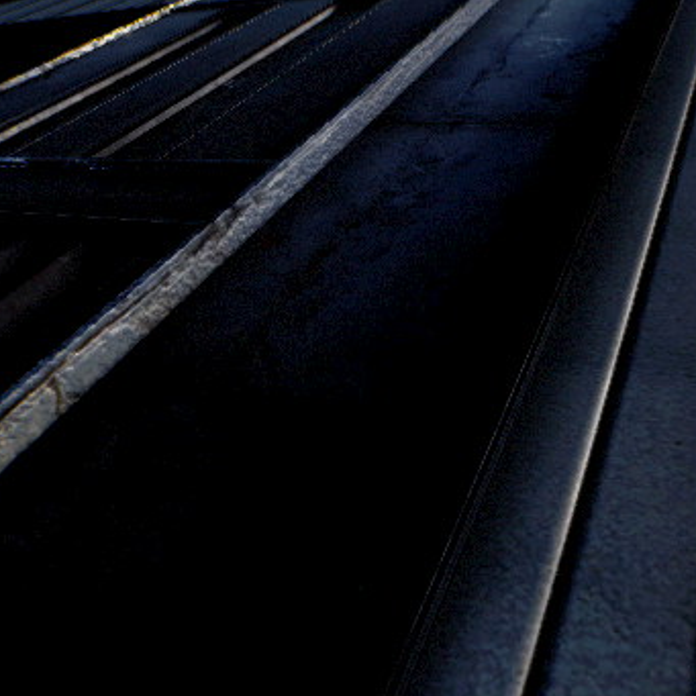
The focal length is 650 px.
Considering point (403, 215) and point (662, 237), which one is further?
point (403, 215)

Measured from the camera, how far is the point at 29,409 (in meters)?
2.58

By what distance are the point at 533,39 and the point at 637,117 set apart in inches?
74.2

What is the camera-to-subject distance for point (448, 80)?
193 inches

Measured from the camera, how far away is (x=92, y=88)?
661 centimetres

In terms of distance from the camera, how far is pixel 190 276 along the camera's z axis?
3233 millimetres

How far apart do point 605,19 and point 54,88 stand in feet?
17.1

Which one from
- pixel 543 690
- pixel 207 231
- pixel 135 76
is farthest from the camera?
pixel 135 76

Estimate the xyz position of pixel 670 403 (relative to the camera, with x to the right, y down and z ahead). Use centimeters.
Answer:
(105, 18, 205)

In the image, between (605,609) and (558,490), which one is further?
(558,490)

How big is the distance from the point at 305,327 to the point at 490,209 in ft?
3.84

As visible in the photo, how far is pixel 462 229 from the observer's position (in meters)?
3.15

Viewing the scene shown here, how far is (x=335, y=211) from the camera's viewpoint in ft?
11.8

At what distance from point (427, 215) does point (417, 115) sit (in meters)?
1.46

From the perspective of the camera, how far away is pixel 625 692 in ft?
4.71

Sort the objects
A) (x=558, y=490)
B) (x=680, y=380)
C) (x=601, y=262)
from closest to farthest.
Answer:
(x=558, y=490), (x=680, y=380), (x=601, y=262)

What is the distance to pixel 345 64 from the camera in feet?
17.2

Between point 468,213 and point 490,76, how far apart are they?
80.8 inches

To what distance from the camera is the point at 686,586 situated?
1.58m

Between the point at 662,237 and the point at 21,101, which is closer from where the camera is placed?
the point at 662,237

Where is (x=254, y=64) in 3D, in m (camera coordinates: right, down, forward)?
(-0.88, -2.76, 6.46)

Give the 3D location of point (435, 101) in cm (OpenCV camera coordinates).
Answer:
(64, -175, 461)

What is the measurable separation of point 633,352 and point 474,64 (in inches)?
141
